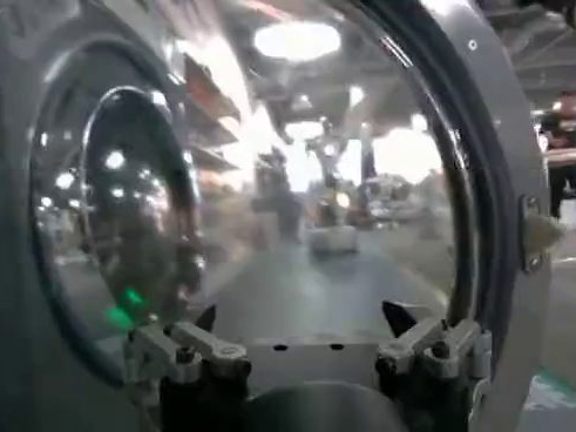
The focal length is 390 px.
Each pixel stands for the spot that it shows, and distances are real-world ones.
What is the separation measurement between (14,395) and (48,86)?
32.9cm

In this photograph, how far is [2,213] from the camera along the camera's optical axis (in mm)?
376

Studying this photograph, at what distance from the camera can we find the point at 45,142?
429 mm

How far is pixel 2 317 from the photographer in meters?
0.375

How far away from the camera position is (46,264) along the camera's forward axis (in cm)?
42.7

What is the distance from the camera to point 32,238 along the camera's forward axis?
16.03 inches

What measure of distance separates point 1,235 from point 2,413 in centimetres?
17.4

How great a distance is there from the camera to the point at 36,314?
16.03 inches

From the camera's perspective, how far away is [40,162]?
0.421 m

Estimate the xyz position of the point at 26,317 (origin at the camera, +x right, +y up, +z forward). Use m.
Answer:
(-0.273, -0.106, 0.396)

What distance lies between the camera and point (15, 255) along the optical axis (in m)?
0.388

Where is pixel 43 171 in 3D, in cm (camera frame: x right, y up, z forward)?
(-27.4, 4.9, 42.8)

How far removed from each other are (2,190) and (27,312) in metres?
0.128

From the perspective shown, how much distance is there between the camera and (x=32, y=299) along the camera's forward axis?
40.3 cm

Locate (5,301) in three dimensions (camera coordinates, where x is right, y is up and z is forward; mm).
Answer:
(-281, -85, 378)
